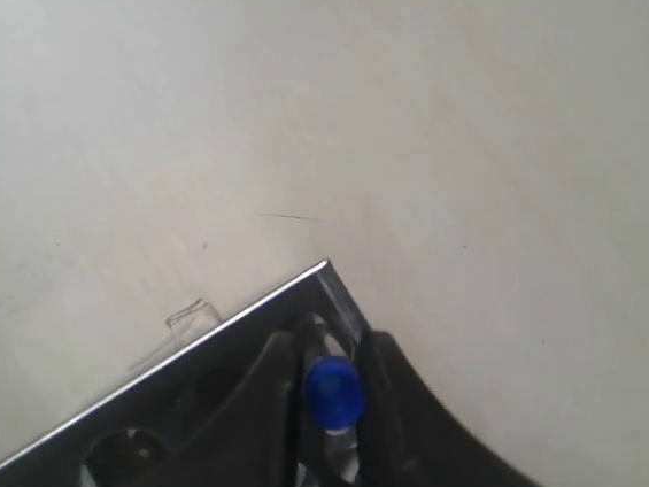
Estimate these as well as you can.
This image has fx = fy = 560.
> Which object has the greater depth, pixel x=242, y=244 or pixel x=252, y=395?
pixel x=242, y=244
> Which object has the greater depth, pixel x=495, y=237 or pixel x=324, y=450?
pixel x=495, y=237
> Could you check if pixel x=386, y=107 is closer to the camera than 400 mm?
yes
